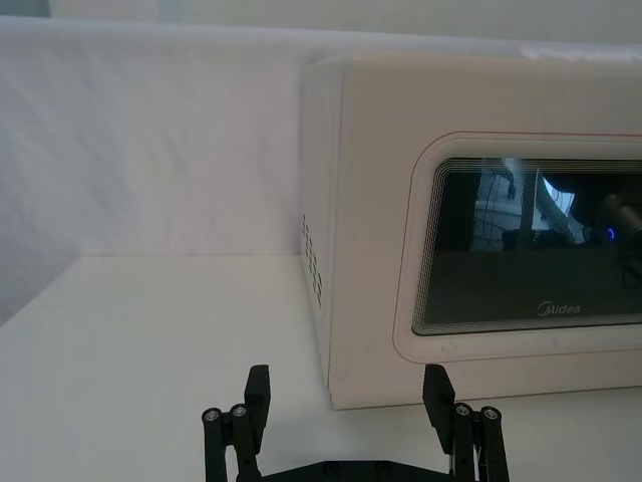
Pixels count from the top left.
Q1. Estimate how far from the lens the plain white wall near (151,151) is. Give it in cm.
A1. About 49.6 cm

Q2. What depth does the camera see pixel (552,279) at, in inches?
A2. About 10.8 in

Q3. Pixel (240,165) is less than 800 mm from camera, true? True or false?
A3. True

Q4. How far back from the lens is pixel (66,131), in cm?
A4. About 47.6 cm

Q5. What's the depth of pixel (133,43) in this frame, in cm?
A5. About 44.7 cm

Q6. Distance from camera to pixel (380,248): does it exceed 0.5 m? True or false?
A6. False

